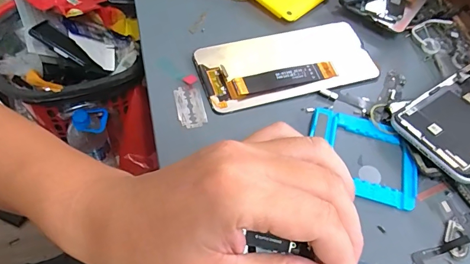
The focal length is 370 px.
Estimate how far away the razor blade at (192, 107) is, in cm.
30.1
